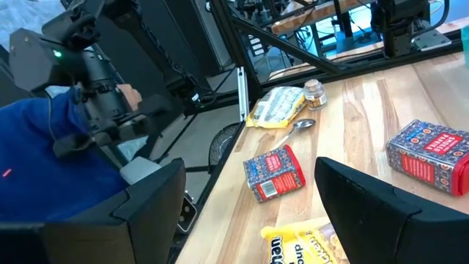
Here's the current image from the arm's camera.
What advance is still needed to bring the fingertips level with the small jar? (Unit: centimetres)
41.3 cm.

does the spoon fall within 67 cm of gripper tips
Yes.

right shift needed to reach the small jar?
Yes.

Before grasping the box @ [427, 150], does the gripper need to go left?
No.

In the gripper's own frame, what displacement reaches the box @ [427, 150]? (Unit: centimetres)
Right: 21.6 cm, down: 6.3 cm, forward: 15.3 cm.

